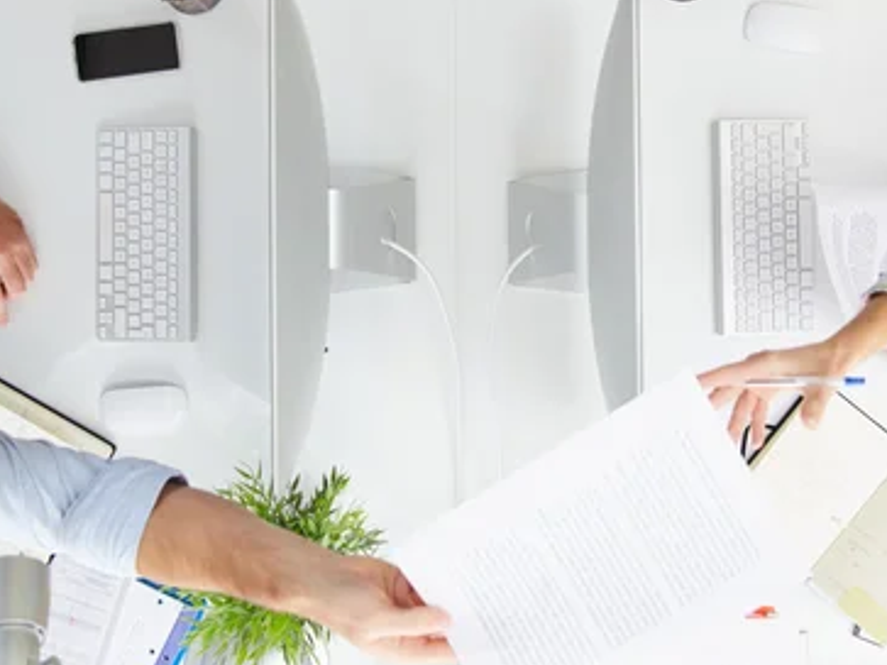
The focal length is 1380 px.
approx. length of the white keyboard @ (x=763, y=228): 0.9 feet
camera range to the white keyboard @ (x=763, y=228): 5.6 feet
range the computer monitor @ (x=313, y=231) to the white keyboard @ (x=763, y=228): 1.9 feet
